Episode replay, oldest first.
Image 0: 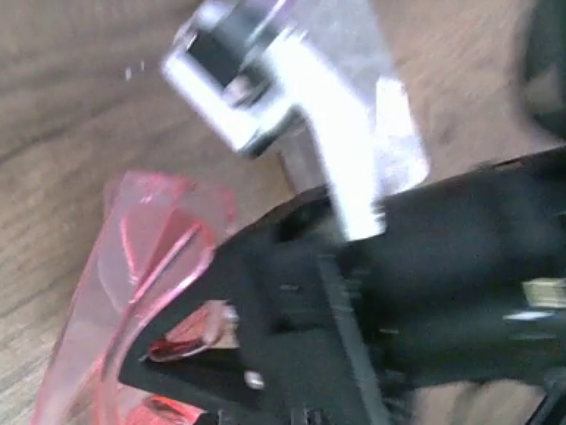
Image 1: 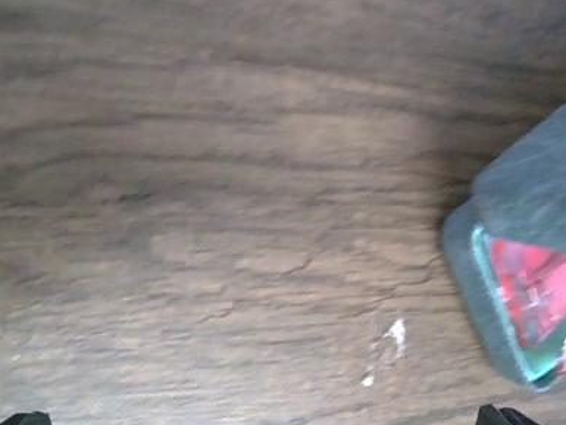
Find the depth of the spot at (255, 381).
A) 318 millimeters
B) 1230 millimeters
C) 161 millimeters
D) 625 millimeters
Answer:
C) 161 millimeters
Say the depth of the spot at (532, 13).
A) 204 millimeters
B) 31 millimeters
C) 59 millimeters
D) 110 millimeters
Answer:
A) 204 millimeters
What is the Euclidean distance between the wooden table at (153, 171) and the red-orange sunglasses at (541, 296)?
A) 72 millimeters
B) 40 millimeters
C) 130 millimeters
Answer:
C) 130 millimeters
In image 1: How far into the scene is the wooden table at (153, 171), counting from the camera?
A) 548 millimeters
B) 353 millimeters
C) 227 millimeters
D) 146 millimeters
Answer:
D) 146 millimeters
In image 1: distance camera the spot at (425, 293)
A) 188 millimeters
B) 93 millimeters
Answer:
A) 188 millimeters
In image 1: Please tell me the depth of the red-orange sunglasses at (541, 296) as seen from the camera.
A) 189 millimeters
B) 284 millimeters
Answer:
A) 189 millimeters
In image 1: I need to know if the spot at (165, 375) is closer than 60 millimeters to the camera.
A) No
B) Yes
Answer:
A) No
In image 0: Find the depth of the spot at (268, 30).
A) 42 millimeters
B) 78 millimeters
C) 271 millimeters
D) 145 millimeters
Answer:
D) 145 millimeters
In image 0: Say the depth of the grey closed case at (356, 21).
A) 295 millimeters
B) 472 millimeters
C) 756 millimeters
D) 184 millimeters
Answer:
A) 295 millimeters
